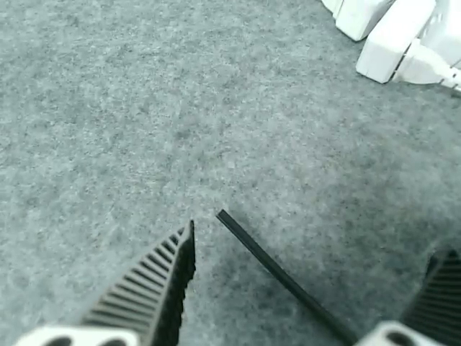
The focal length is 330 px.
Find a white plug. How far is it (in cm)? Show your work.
Location: (392, 35)
Endpoints: (377, 24), (409, 44)
Size in the image = √((409 - 377)² + (44 - 24)²) = 38 px
Real size ≈ 1.7 cm
Depth = focal length × real size / size in the image = 330 × 1.7 / 38 = 14.8 cm
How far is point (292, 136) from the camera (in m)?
0.16
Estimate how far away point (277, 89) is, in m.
0.16
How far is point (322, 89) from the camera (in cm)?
16.4
